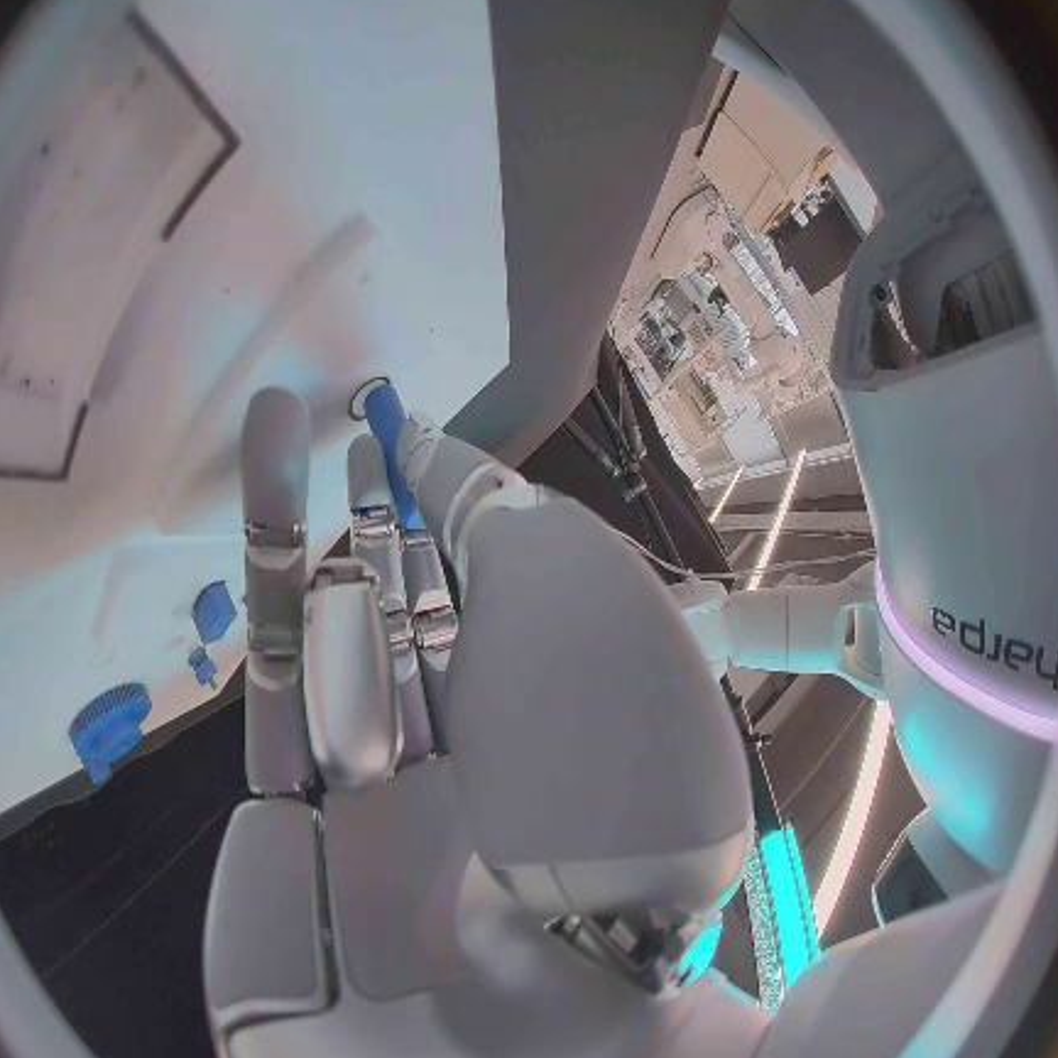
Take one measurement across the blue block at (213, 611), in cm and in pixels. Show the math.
Actual size ~ 2.1 cm
Endpoints: (205, 589), (222, 635)
Apparent size = sqrt((222 - 205)**2 + (635 - 589)**2) = 49 px
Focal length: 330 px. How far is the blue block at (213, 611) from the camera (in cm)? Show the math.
Distance from the camera = focal length * actual size / apparent size = 330 * 2.1 / 49 = 14.1 cm
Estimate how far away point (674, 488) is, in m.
1.438
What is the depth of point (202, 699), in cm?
24.9
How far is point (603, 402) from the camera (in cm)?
69.8
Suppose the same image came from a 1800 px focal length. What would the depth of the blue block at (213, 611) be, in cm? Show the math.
Distance from the camera = focal length * actual size / apparent size = 1800 * 2.1 / 49 = 77.1 cm
